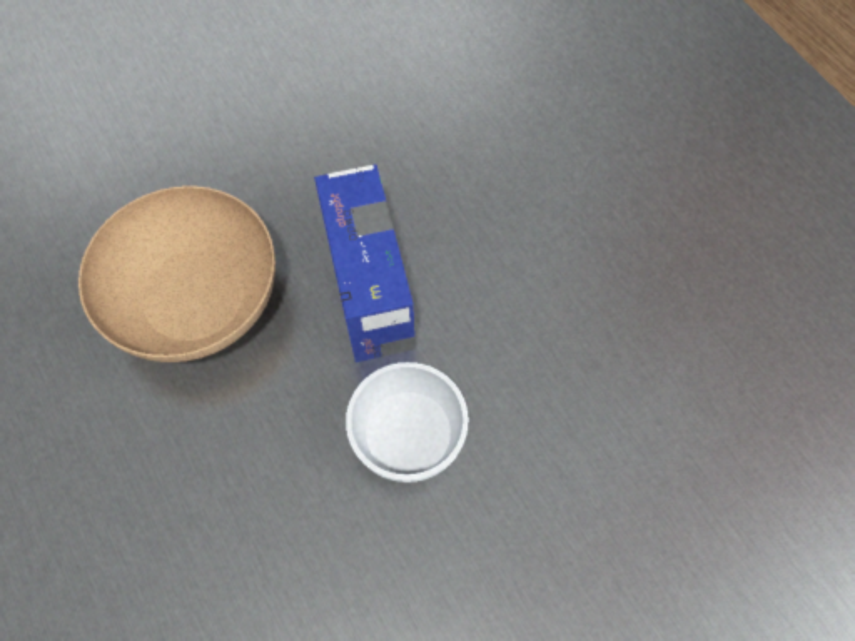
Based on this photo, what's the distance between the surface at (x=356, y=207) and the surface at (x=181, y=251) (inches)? 4 inches
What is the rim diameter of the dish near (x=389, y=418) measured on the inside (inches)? 2 inches
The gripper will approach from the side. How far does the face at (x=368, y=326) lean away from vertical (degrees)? 0 deg
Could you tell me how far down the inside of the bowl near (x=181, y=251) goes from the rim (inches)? 1 inch
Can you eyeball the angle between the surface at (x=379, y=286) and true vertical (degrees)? 90 deg
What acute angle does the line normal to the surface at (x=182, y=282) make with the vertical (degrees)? 0 deg
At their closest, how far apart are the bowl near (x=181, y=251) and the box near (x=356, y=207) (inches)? 1 inch
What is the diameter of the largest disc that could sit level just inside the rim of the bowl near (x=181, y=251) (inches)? 4 inches
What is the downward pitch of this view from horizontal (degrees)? 65 deg
